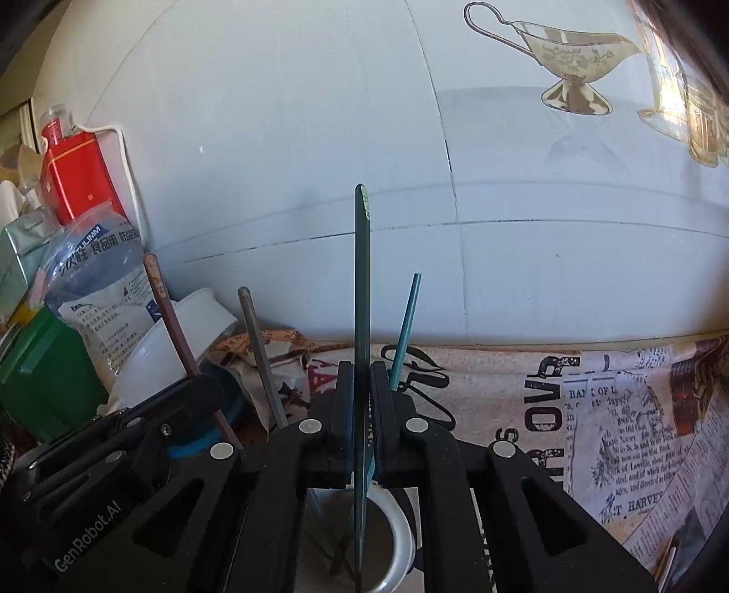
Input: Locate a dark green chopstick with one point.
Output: (x=362, y=283)
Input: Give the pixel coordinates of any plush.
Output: No plush in view
